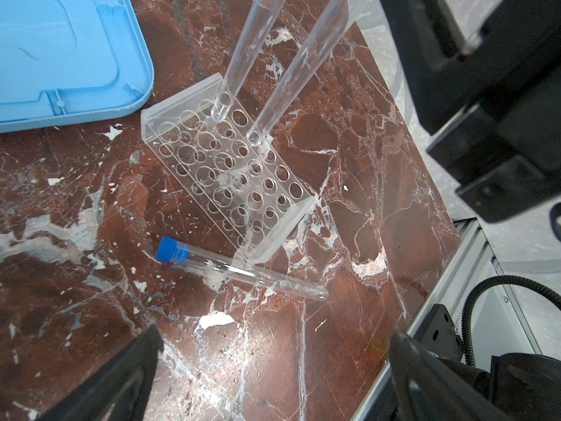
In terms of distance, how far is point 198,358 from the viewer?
17.5 centimetres

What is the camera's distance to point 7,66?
14.8 centimetres

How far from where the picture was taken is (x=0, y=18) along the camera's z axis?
5.96 inches

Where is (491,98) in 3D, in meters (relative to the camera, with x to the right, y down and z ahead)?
(0.062, -0.031, 0.071)

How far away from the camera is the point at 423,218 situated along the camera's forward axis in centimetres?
37.0

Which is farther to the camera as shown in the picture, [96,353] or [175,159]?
[175,159]

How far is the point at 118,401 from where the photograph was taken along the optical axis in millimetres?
73

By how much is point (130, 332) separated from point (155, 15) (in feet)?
0.835

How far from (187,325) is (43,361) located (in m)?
0.081

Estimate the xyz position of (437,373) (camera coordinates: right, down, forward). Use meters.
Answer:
(0.046, 0.045, 0.071)

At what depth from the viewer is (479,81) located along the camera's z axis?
0.072 metres

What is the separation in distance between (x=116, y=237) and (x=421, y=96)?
0.193 m

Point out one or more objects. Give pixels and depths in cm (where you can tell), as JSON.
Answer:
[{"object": "clear rack", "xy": [228, 171]}, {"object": "blue-capped tube", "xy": [243, 271], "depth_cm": 20.6}]

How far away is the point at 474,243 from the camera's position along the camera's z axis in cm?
43.2

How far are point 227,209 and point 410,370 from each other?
166mm

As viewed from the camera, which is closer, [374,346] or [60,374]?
[60,374]

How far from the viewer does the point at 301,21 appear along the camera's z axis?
12.67 inches

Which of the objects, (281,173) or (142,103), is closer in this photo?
(142,103)
